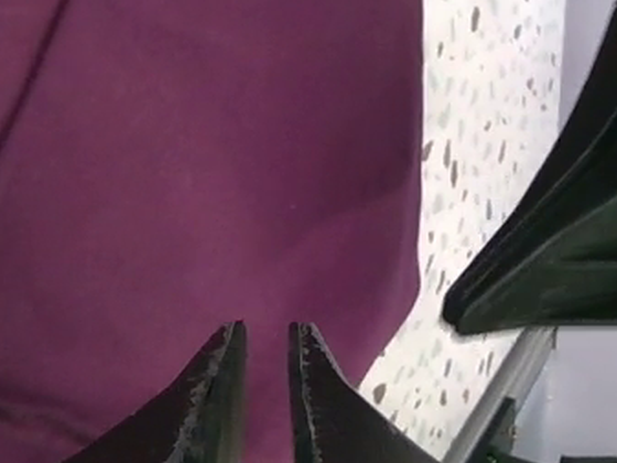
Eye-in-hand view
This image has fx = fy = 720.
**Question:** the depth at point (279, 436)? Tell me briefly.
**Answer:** Approximately 33.3 cm.

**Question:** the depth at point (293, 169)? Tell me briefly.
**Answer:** Approximately 32.5 cm.

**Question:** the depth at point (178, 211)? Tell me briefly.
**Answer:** Approximately 26.1 cm.

